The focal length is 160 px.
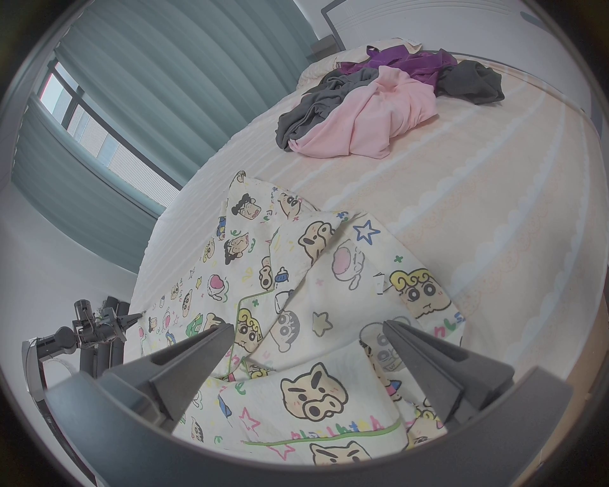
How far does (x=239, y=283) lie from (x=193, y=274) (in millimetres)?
168

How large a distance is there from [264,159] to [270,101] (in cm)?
126.8

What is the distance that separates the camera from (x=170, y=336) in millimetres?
248

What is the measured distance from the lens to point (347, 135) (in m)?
0.212

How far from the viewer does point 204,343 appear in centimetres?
6.1

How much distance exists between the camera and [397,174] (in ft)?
0.570

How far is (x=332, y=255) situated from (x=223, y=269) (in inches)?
7.00

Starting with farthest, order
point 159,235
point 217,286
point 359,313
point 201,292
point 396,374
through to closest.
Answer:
point 159,235 → point 201,292 → point 217,286 → point 359,313 → point 396,374

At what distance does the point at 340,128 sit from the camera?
8.43 inches

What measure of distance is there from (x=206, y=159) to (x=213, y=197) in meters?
1.201

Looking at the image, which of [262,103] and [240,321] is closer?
[240,321]

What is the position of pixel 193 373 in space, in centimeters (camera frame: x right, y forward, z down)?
(-4.7, 5.0, 5.5)

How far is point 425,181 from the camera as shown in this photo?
0.496ft

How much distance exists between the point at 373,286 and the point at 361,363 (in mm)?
67

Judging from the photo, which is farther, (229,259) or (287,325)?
(229,259)

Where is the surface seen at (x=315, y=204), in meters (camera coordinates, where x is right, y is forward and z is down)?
(0.016, 0.216, -0.052)

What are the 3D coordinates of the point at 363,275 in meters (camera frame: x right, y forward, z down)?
(0.055, 0.143, 0.029)

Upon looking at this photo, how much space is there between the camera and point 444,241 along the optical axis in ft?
0.383

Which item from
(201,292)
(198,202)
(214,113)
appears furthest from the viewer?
(214,113)

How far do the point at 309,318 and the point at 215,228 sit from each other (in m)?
0.300

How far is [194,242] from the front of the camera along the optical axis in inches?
14.74

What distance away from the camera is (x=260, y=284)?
0.188m
